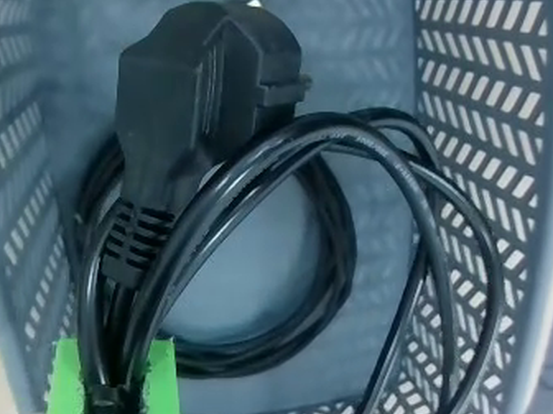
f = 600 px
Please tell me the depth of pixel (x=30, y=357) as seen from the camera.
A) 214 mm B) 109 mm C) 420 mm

A)

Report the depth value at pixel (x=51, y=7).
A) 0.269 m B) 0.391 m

A)

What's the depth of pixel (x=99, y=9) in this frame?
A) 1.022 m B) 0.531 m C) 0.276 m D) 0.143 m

C)

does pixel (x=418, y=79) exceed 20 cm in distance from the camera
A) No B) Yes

B)

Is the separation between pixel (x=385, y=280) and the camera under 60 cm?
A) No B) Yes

B)

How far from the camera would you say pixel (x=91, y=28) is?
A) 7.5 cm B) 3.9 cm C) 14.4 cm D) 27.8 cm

D)

